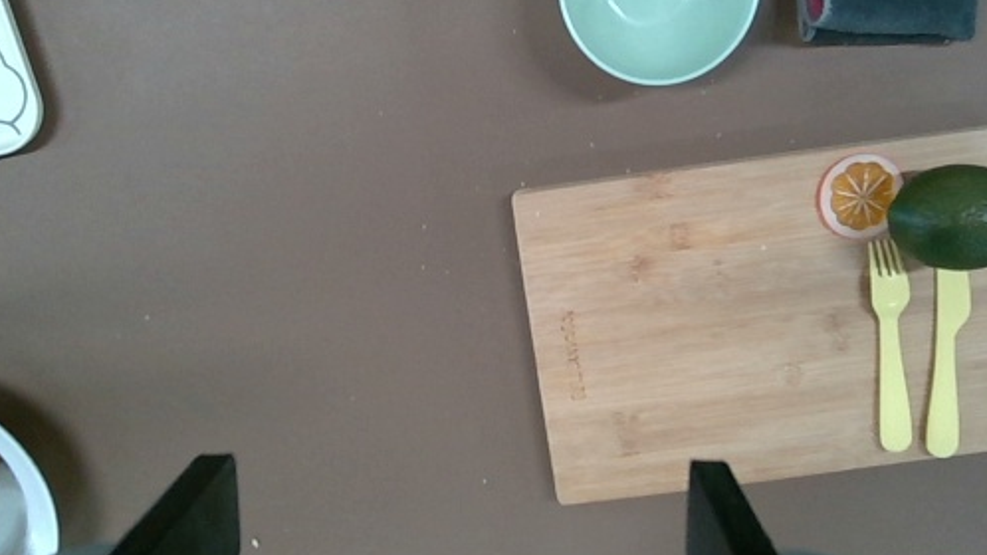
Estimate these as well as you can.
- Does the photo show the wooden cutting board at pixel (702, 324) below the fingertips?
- No.
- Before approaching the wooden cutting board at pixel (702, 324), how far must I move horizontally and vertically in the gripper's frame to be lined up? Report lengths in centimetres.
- 14.2 centimetres right, 7.0 centimetres down.
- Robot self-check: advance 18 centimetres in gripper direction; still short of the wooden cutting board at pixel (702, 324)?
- Yes.
